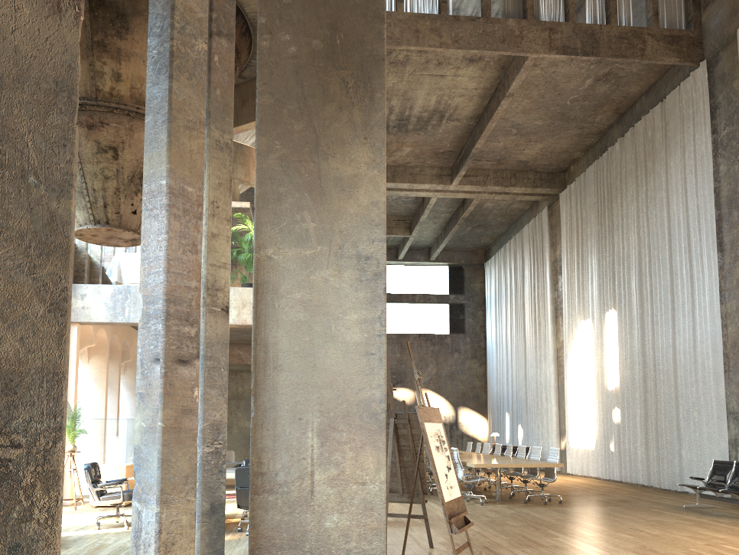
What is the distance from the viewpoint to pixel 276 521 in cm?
510

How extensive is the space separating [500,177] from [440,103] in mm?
4815

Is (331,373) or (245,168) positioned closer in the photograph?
(331,373)

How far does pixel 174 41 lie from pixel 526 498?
32.6ft

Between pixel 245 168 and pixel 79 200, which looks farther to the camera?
pixel 245 168

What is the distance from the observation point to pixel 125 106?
771 cm

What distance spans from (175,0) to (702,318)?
466 inches

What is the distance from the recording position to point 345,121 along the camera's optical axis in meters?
5.91

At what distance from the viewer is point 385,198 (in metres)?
5.79

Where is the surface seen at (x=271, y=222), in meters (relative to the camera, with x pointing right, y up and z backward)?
(-0.81, 0.44, -5.64)

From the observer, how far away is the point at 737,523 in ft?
30.4

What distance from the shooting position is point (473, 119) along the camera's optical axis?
712 inches

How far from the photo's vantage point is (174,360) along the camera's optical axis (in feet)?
15.2

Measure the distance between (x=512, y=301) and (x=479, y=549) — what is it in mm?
19034

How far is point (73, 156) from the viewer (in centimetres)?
211

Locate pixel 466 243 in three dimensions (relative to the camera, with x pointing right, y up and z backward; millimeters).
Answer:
(4156, 1441, -29297)

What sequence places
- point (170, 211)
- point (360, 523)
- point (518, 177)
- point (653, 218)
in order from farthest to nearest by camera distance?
point (518, 177) > point (653, 218) > point (360, 523) > point (170, 211)

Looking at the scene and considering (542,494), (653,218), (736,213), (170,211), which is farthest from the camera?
(653,218)

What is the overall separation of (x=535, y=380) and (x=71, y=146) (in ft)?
71.6

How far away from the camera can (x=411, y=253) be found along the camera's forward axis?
3010 cm

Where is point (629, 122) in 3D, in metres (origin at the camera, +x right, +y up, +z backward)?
(6.52, 3.82, -17.45)

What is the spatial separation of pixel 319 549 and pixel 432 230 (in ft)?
75.2

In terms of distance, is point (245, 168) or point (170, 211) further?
point (245, 168)
